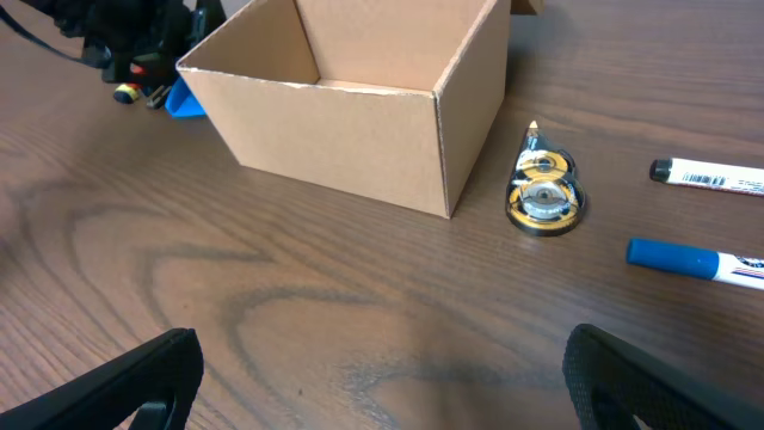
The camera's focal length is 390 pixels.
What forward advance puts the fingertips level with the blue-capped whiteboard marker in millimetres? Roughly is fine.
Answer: Close to 103 mm.
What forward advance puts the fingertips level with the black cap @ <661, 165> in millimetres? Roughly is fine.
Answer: Close to 159 mm.
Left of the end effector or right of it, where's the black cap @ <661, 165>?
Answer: right
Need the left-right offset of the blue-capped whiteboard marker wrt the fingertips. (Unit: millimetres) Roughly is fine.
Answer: That's 157 mm right.
